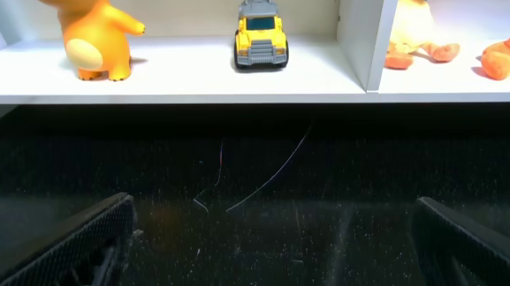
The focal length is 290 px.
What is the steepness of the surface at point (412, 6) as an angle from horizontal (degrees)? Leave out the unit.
53
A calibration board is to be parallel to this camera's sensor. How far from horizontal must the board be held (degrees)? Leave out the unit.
51
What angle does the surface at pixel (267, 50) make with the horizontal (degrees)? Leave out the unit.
84
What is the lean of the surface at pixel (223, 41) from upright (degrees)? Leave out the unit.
90
